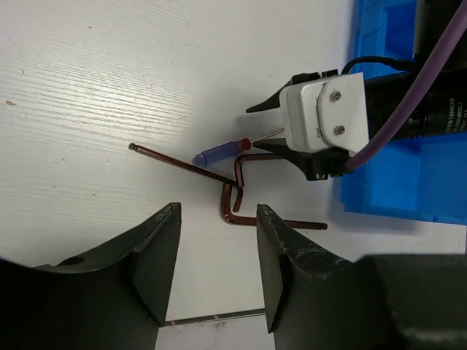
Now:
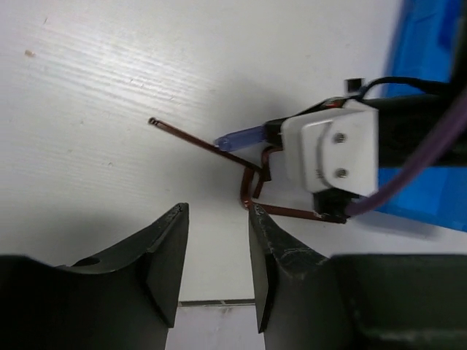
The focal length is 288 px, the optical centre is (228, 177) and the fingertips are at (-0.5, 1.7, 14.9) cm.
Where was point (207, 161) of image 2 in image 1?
[187, 181]
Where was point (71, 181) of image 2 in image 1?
[56, 215]
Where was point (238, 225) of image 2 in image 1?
[223, 240]
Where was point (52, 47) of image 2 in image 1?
[30, 95]
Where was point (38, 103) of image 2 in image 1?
[20, 146]
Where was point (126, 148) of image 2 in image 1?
[107, 178]
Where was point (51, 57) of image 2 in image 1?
[30, 104]
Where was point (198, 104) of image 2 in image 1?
[171, 132]
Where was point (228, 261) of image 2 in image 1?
[216, 276]
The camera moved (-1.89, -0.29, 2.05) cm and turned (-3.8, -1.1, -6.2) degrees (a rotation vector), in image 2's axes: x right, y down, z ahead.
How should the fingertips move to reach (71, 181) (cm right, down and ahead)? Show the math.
Same point in image 1: (56, 215)
Lens distortion: small
With the camera's turn undone = (56, 215) rotated by (3.8, 1.1, 6.2) degrees = (62, 177)
Disparity in x = 62 - 71 = -9 px, too small to triangulate
Estimated depth: about 24.7 cm
Right of the camera = (x - centre x) * depth / focal length = (71 - 228) * 24.7 / 288 = -13.5 cm
Down from the camera = (y - centre y) * depth / focal length = (181 - 177) * 24.7 / 288 = 0.3 cm
Offset = (right, down, depth) - fingertips = (-13.5, 0.3, 24.7) - (-0.5, 1.7, 14.9) = (-13.0, -1.4, 9.8) cm
Would closing now pinch that exact spot? no
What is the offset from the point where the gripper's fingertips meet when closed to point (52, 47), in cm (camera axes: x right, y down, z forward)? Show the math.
Same point in image 1: (30, 95)
Lens distortion: small
With the camera's turn undone = (30, 95) rotated by (3.8, 1.1, 6.2) degrees = (45, 54)
Disparity in x = 45 - 52 = -7 px, too small to triangulate
Estimated depth: about 22.8 cm
Right of the camera: about -14.2 cm
Down from the camera: about -10.5 cm
Offset = (right, down, depth) - fingertips = (-14.2, -10.5, 22.8) - (-0.5, 1.7, 14.9) = (-13.7, -12.2, 7.9) cm
Would closing now pinch that exact spot? no
